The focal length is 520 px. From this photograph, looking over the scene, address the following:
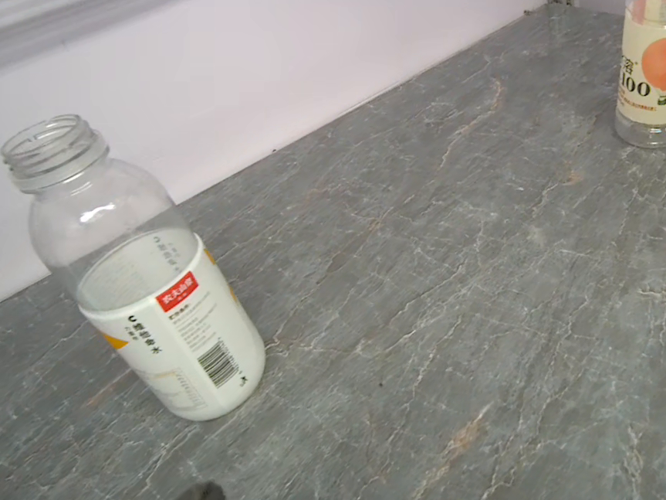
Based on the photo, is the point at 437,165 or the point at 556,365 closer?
the point at 556,365

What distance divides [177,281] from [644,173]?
1.171 feet

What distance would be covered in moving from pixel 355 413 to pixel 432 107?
36.7 cm

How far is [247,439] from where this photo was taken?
352mm

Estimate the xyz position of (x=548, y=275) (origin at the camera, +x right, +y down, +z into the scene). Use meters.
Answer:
(0.155, 0.018, 0.352)

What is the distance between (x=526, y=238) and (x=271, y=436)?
22.0 cm

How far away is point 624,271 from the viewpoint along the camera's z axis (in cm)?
32.8

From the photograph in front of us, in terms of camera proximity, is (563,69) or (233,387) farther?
(563,69)

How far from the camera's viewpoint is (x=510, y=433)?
284 mm

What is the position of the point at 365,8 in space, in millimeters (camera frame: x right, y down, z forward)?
(43, -280, 641)

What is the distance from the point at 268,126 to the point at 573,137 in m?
0.357

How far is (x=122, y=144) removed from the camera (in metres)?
0.596

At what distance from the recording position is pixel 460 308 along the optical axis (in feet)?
1.186

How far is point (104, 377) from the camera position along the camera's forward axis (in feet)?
1.447

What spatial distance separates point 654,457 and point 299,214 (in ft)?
1.167

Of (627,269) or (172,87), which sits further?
(172,87)

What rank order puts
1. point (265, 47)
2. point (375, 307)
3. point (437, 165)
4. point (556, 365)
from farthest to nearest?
point (265, 47) > point (437, 165) > point (375, 307) > point (556, 365)

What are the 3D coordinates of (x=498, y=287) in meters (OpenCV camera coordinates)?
(0.120, 0.026, 0.360)

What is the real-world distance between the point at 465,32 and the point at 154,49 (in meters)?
0.401

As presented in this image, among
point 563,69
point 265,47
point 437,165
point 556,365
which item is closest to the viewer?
point 556,365

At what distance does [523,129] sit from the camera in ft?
1.616

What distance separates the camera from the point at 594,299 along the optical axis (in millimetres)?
322

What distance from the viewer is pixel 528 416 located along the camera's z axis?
28.6 centimetres
